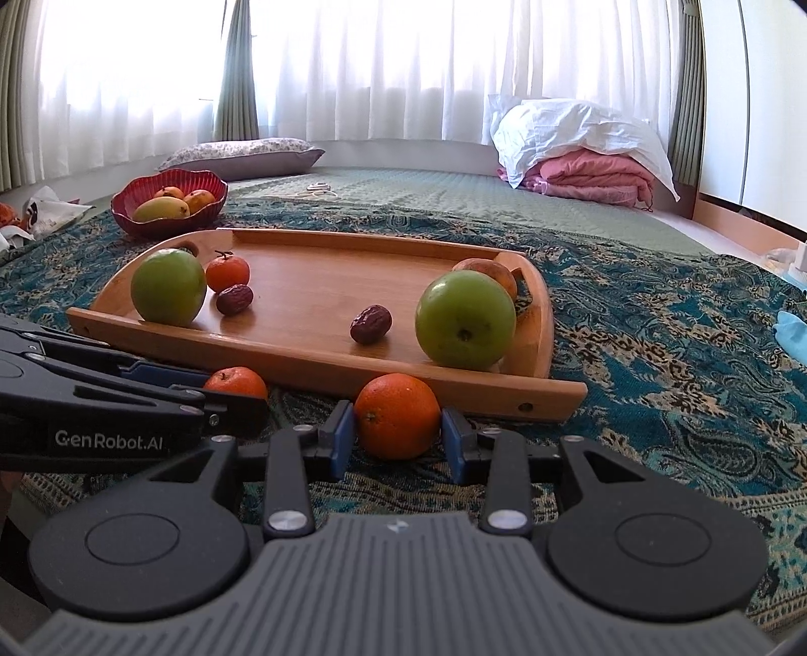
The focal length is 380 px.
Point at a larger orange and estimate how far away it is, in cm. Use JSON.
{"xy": [397, 415], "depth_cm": 13.3}
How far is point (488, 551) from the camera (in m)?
0.049
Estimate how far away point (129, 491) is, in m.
0.055
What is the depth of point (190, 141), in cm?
142.6
